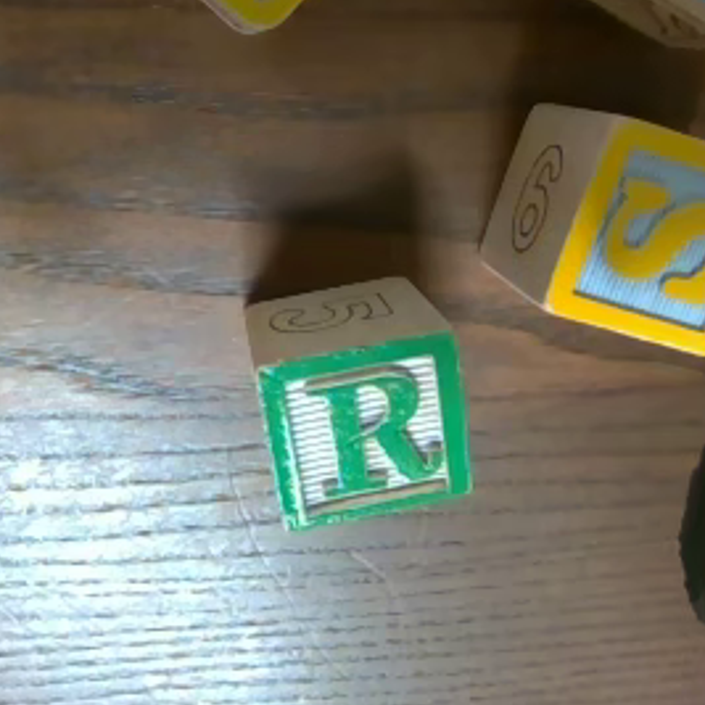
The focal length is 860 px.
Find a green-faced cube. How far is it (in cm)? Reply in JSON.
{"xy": [355, 349], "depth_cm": 12.4}
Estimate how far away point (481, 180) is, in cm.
15.1
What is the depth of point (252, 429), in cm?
15.9
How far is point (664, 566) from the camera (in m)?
0.173
